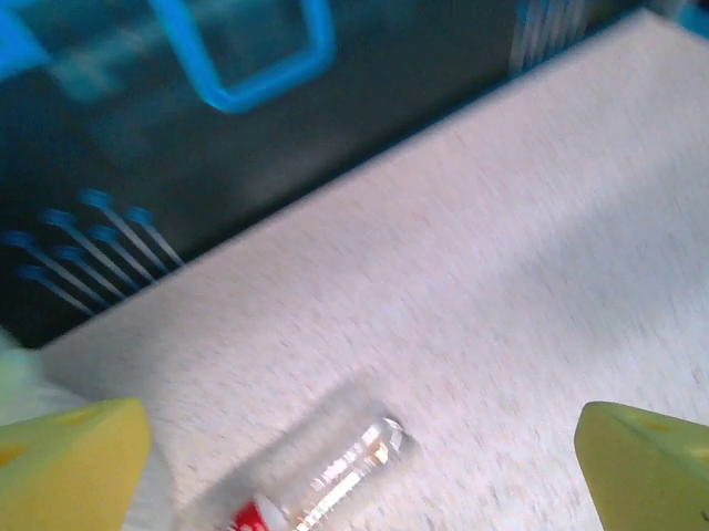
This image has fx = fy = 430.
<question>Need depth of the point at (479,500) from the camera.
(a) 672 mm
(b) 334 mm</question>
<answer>(b)</answer>
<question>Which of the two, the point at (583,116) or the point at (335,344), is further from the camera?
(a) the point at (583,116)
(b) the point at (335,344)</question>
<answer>(a)</answer>
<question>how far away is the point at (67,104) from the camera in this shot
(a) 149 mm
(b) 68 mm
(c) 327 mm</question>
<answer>(c)</answer>
